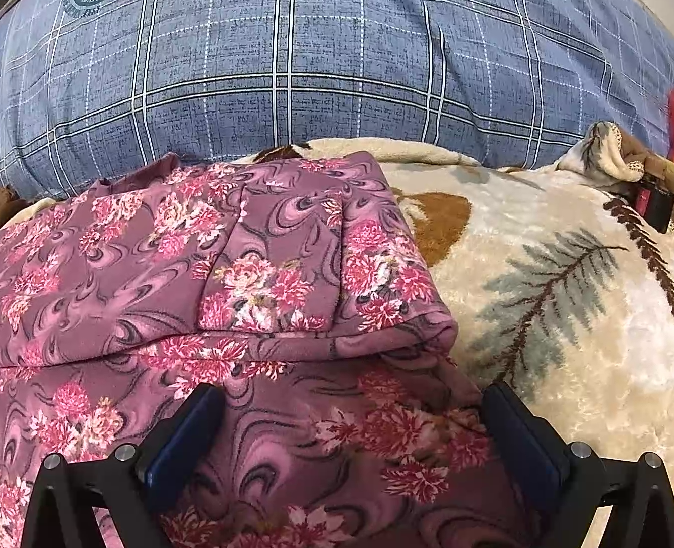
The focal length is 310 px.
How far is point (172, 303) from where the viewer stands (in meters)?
0.12

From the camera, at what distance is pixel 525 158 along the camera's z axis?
0.30 m

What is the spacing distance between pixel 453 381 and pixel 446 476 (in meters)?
0.04

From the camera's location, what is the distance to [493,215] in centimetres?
18.7

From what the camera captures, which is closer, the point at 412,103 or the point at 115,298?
the point at 115,298

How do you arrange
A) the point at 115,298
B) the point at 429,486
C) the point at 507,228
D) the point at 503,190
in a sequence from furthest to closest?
the point at 503,190 → the point at 507,228 → the point at 115,298 → the point at 429,486

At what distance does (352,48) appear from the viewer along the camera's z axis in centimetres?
23.2

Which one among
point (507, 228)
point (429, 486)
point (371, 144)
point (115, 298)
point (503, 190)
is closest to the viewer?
point (429, 486)

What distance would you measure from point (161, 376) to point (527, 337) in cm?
15.7

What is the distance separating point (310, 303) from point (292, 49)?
0.819 feet

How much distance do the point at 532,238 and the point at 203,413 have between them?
0.651 feet

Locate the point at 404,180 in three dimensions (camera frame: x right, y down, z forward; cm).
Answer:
(5.5, -7.8, 24.2)

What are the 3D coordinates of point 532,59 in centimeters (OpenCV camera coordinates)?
(21.4, -24.7, 23.1)

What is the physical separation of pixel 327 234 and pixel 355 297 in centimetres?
3.8

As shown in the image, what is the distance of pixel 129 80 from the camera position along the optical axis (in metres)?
0.22

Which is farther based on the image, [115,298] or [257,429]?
[115,298]

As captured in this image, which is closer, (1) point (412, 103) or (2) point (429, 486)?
(2) point (429, 486)

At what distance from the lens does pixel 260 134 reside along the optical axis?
0.901 ft

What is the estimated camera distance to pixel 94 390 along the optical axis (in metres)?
0.10

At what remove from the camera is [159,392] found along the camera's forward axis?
0.10m

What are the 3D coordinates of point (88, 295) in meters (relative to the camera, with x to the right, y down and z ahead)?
(-0.135, 0.009, 0.128)

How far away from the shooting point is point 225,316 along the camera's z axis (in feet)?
0.38

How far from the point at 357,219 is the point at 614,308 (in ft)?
0.51
